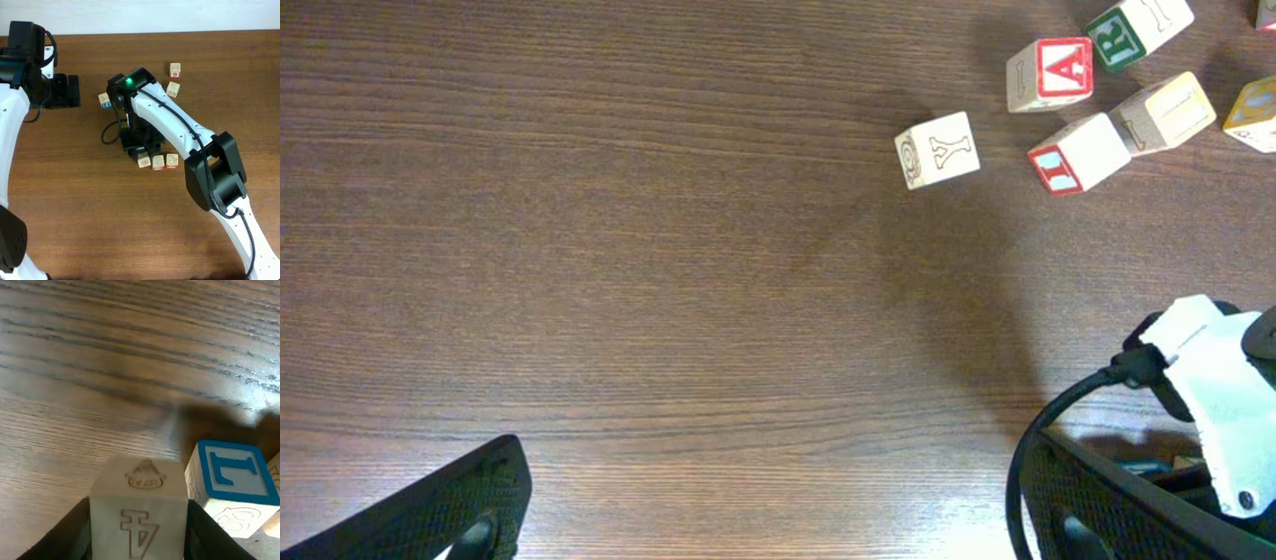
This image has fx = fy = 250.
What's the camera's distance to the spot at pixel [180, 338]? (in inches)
About 3.3 inches

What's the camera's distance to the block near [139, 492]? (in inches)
About 3.0 inches

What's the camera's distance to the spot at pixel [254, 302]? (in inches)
About 3.0 inches

